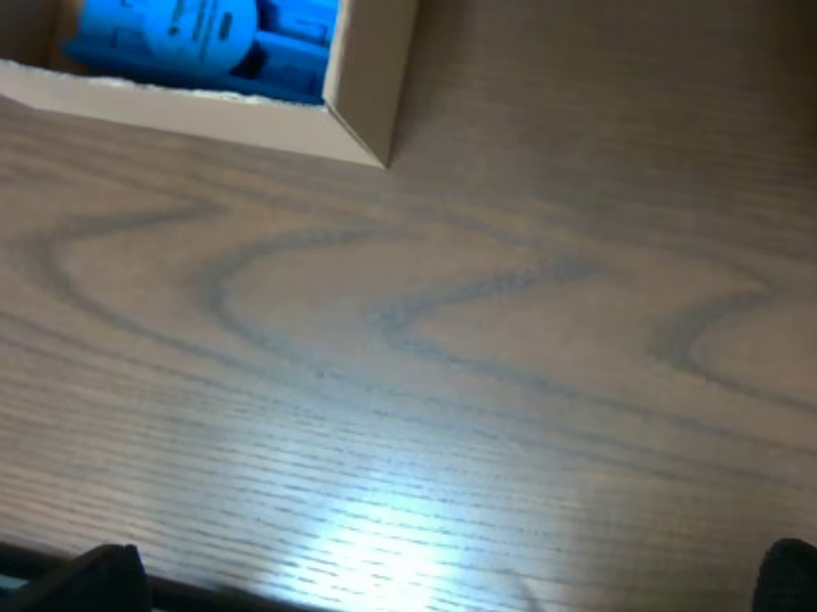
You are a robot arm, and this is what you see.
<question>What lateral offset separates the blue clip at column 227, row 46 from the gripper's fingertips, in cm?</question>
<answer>left by 10 cm</answer>
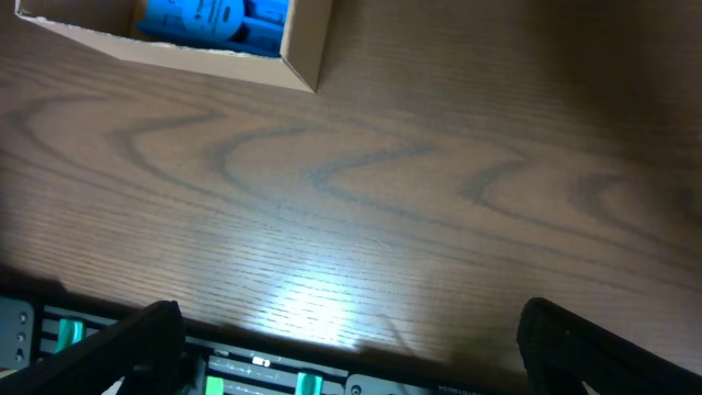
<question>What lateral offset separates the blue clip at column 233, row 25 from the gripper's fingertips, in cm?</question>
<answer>left by 10 cm</answer>
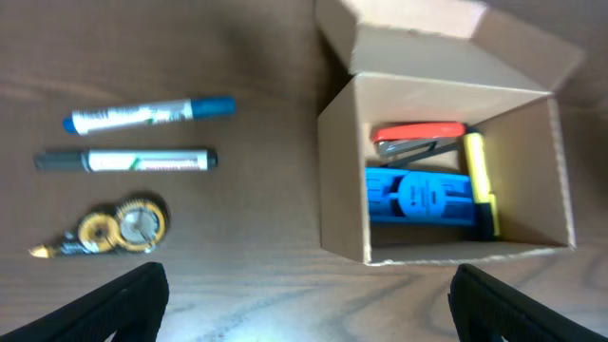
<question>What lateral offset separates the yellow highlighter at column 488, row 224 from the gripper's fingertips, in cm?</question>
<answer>right by 18 cm</answer>
